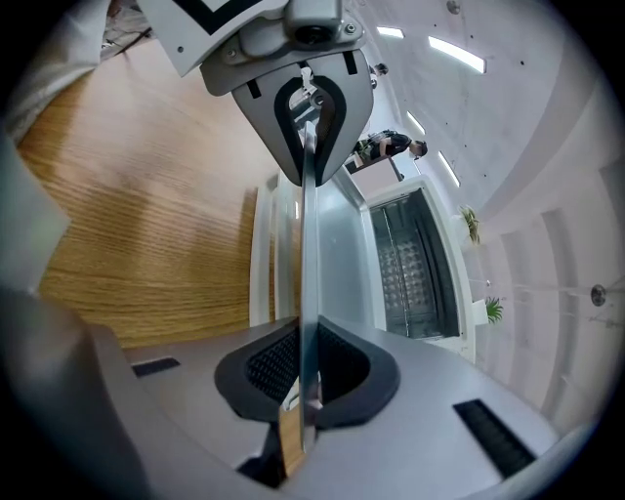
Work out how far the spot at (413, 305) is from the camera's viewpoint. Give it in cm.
It's about 40.5 centimetres away.

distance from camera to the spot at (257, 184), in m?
It's roughly 0.208 metres from the lens.

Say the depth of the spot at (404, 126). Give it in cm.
The depth is 379.1 centimetres.

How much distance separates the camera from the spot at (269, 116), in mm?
80 millimetres or so.

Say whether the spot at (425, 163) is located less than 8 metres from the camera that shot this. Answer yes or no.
Yes.

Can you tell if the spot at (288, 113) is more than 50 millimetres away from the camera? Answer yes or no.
Yes.

